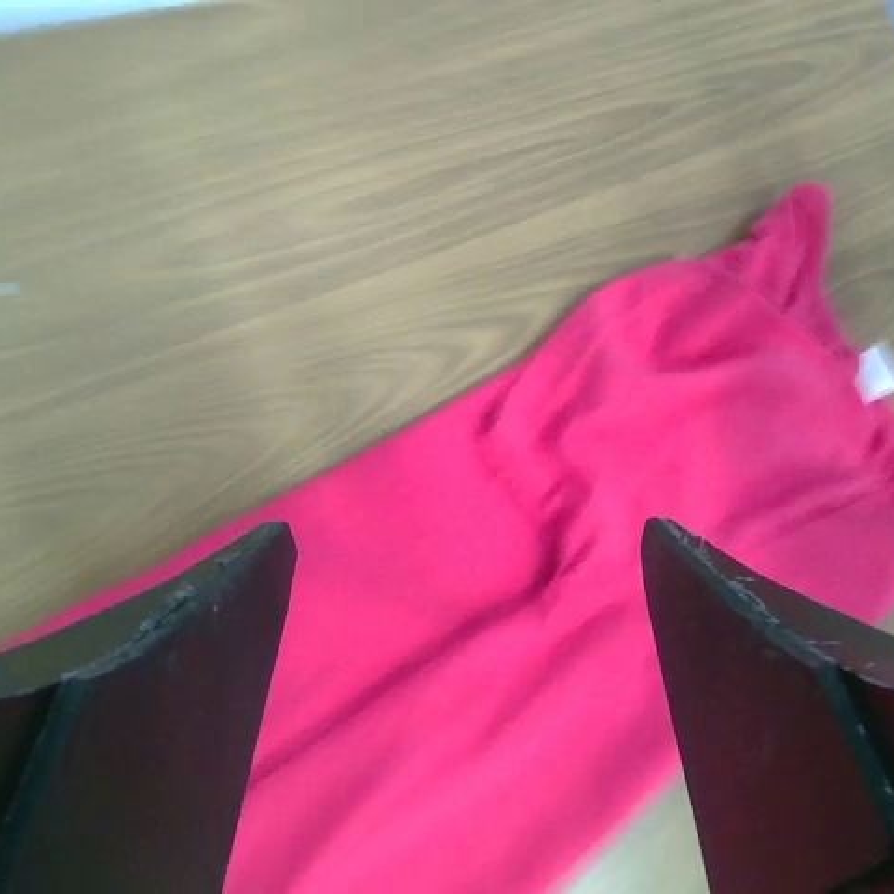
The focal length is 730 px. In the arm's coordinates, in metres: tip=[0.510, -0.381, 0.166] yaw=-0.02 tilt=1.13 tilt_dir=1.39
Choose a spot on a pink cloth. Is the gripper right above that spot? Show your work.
Pink cloth: at (470, 721)
Going straight down, the gripper lands at: (353, 563)
Gap right in the picture ≈ 0.046 m
Gap up in the picture ≈ -0.060 m
Picture right, in the arm's axes = (cos(yaw), sin(yaw)) = (cos(-0.02), sin(-0.02)) = (1.000, -0.020)
Picture up, in the arm's axes = (-sin(yaw), cos(yaw)) = (0.020, 1.000)
Move = gap right × picture right + gap up × picture up = 0.046 × (1.000, -0.020) + (-0.060) × (0.020, 1.000) = (0.045, -0.061) m
Goal = tip + move = (0.510, -0.381) + (0.045, -0.061) = (0.555, -0.442) m
Length of the move = √(0.045² + (-0.061)²) = 0.076 m
Lined up (within 0.02 m)? 0.076 ≥ 0.02, so no
